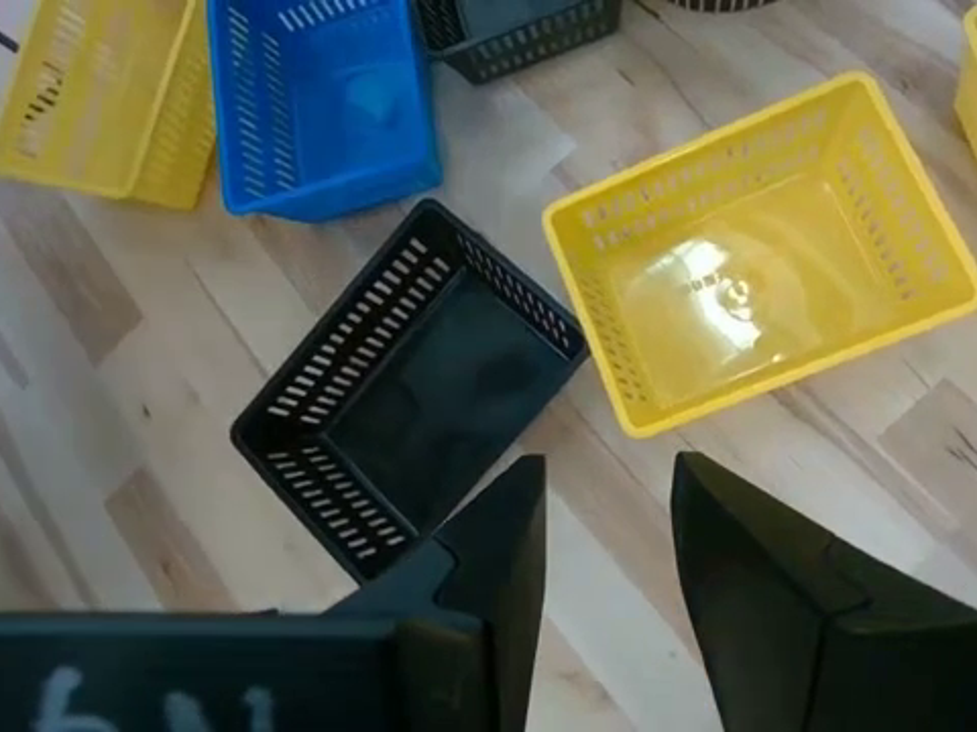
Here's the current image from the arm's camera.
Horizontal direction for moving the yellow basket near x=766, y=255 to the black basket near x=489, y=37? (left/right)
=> left
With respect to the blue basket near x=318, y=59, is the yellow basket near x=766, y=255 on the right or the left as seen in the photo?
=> right
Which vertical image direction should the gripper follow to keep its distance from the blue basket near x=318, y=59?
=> down
